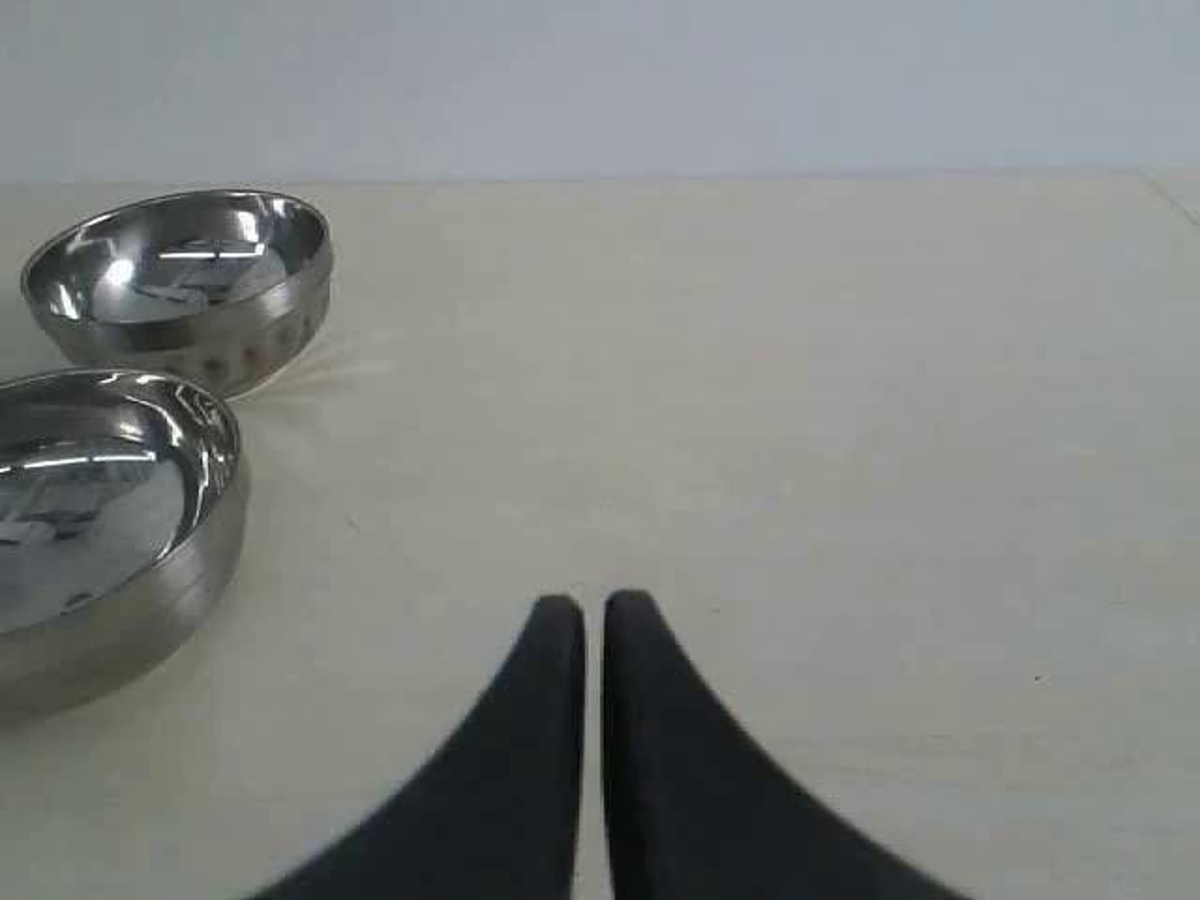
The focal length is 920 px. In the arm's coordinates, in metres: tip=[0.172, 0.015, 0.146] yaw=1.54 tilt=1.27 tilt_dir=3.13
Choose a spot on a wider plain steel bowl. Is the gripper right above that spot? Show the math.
Wider plain steel bowl: at (96, 524)
Going straight down, the gripper lands: below the image
Error right in the image ≈ -0.186 m
Error up in the image ≈ 0.170 m
Image right, in the arm's axes = (cos(yaw), sin(yaw)) = (cos(1.54), sin(1.54)) = (0.031, 1.000)
Image up, in the arm's axes = (-sin(yaw), cos(yaw)) = (-1.000, 0.031)
Move = error right × image right + error up × image up = -0.186 × (0.031, 1.000) + 0.170 × (-1.000, 0.031) = (-0.176, -0.181) m
New position = tip + move = (0.172, 0.015) + (-0.176, -0.181) = (-0.004, -0.166) m
Distance to move = √((-0.176)² + (-0.181)²) = 0.252 m
Lined up (within 0.02 m)? 0.252 ≥ 0.02, so no
